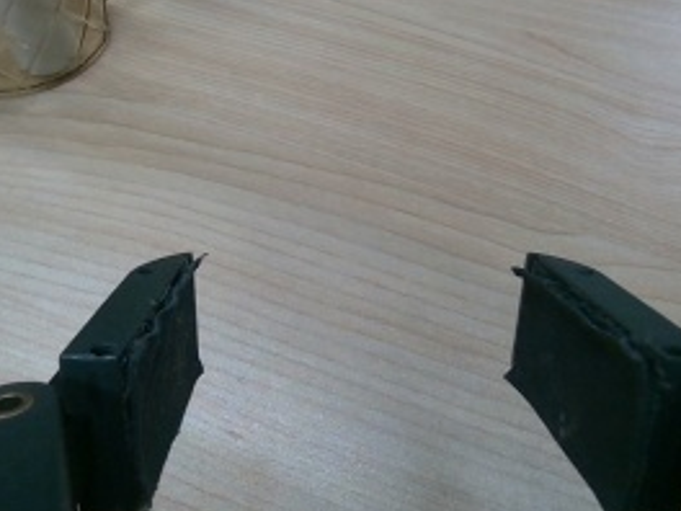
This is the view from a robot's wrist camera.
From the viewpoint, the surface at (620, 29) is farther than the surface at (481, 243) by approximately 6.0 centimetres.
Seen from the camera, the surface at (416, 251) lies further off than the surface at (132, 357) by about 10.5 centimetres.
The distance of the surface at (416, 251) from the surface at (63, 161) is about 12.6 centimetres.
